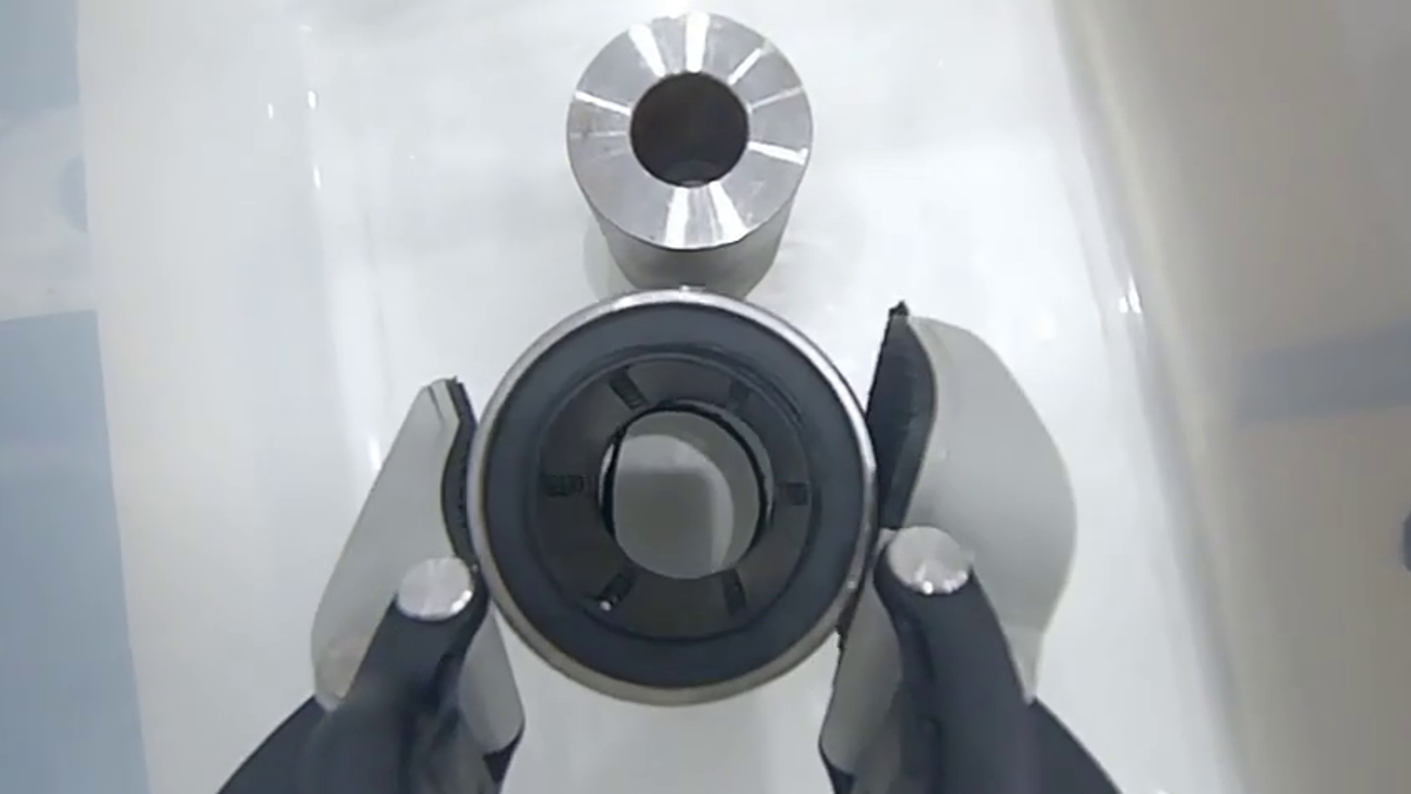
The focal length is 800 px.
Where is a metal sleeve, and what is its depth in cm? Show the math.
Location: (691, 235)
Edge pixels: (566, 137), (809, 161)
Span in the image = √((809 - 566)² + (161 - 137)²) = 244 px
Real span ≈ 3.7 cm
Depth = focal length × real span / span in the image = 800 × 3.7 / 244 = 12.1 cm
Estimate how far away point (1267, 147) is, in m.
0.127
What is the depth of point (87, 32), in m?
0.122
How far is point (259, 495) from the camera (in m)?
0.161
